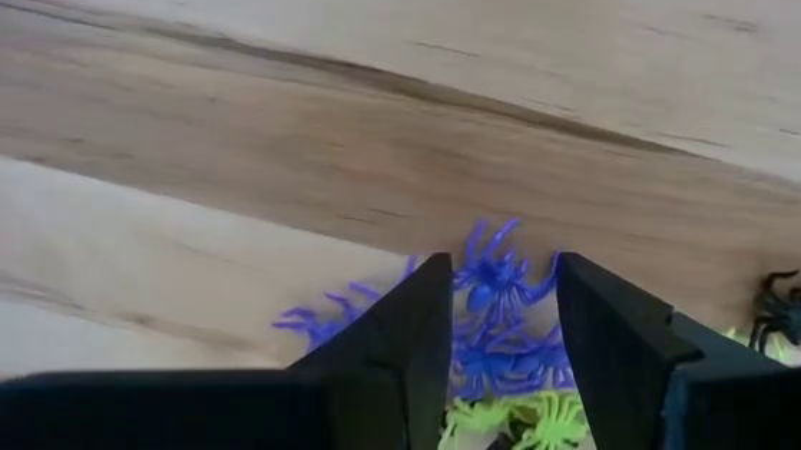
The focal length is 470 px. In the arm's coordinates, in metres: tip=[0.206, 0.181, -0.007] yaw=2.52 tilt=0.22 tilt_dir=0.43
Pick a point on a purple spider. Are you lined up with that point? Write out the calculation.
Purple spider: at (492, 273)
Going straight down, the gripper lands at: (513, 264)
Error right in the image ≈ -0.005 m
Error up in the image ≈ -0.003 m
Image right, in the arm's axes = (cos(yaw), sin(yaw)) = (cos(2.52), sin(2.52)) = (-0.813, 0.582)
Image up, in the arm's axes = (-sin(yaw), cos(yaw)) = (-0.582, -0.813)
Move = error right · image right + error up · image up = -0.005 · (-0.813, 0.582) + (-0.003) · (-0.582, -0.813) = (0.006, 0.000) m
New position = tip + move = (0.206, 0.181) + (0.006, 0.000) = (0.212, 0.181) m
Length of the move = √(0.006² + 0.000²) = 0.006 m
Lined up (within 0.02 m)? 0.006 < 0.02, so yes
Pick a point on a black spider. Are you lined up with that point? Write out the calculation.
Black spider: at (794, 313)
Going straight down, the gripper lands at: (513, 264)
Error right in the image ≈ 0.067 m
Error up in the image ≈ -0.009 m
Image right, in the arm's axes = (cos(yaw), sin(yaw)) = (cos(2.52), sin(2.52)) = (-0.813, 0.582)
Image up, in the arm's axes = (-sin(yaw), cos(yaw)) = (-0.582, -0.813)
Move = error right · image right + error up · image up = 0.067 · (-0.813, 0.582) + (-0.009) · (-0.582, -0.813) = (-0.049, 0.046) m
New position = tip + move = (0.206, 0.181) + (-0.049, 0.046) = (0.157, 0.227) m
Length of the move = √((-0.049)² + 0.046²) = 0.067 m
Lined up (within 0.02 m)? 0.067 ≥ 0.02, so no
